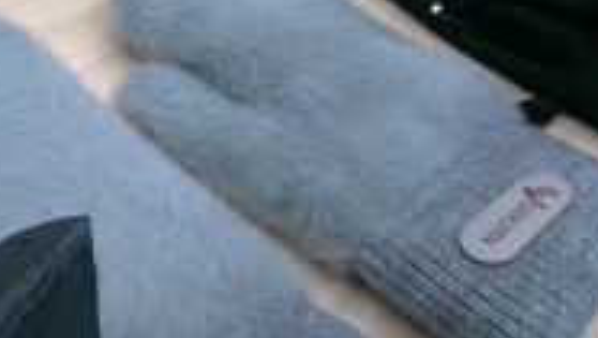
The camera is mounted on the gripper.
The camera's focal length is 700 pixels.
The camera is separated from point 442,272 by 18.3 centimetres.
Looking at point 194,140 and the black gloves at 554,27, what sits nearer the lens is point 194,140.
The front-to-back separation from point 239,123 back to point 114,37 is 6.2 centimetres.
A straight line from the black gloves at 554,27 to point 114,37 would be 18.1 centimetres long.
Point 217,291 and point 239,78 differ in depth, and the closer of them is point 217,291.
